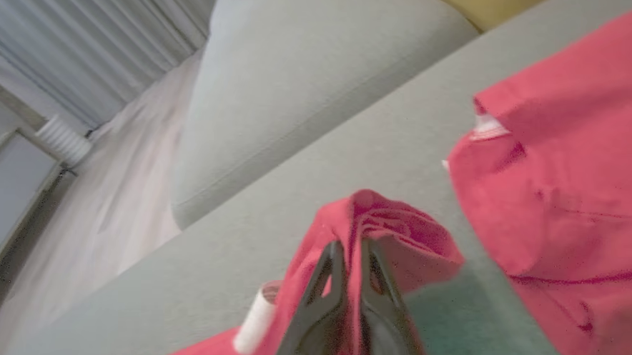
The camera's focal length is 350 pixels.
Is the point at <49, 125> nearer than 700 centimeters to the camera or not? yes
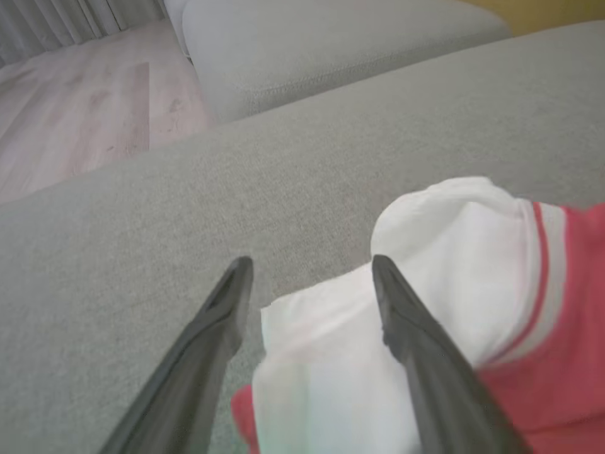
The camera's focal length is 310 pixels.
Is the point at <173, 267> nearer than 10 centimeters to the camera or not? no
